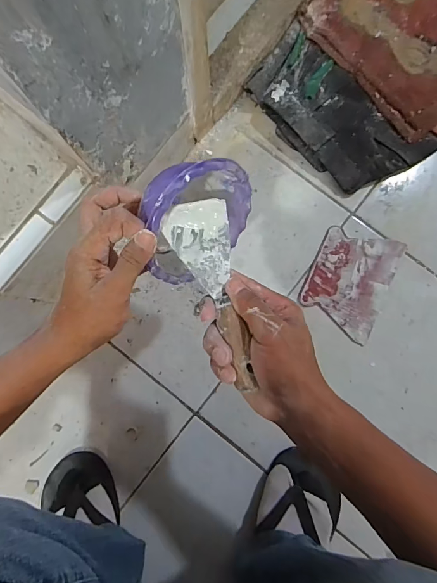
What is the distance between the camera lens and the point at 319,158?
0.585 metres

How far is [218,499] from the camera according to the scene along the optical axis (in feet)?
1.816

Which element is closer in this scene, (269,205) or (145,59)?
(145,59)

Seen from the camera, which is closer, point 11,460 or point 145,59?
point 145,59

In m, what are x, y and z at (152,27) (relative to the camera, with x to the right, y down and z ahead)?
(-0.061, -0.246, 0.341)

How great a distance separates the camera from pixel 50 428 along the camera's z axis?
0.569 m

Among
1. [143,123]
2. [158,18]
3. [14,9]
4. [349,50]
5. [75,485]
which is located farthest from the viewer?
[349,50]

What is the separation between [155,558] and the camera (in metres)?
0.545

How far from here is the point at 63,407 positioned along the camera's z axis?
22.61 inches

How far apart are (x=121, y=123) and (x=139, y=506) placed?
1.753ft

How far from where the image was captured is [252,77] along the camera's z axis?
1.922 feet

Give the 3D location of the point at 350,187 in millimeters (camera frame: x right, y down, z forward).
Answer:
(210, -166, 582)

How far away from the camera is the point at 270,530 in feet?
1.625

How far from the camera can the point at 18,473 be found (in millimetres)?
562

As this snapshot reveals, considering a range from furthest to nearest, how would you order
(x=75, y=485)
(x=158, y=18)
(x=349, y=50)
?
(x=349, y=50) → (x=75, y=485) → (x=158, y=18)

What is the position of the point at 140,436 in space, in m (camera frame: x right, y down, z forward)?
(-0.119, 0.222, 0.561)

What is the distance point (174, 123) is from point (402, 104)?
14.45 inches

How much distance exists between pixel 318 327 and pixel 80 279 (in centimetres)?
39.4

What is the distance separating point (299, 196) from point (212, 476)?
18.14 inches

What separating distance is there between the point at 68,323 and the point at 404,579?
277 mm

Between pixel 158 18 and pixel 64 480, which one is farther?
pixel 64 480

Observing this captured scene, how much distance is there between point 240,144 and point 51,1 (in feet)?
1.308

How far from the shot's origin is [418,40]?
0.592 metres
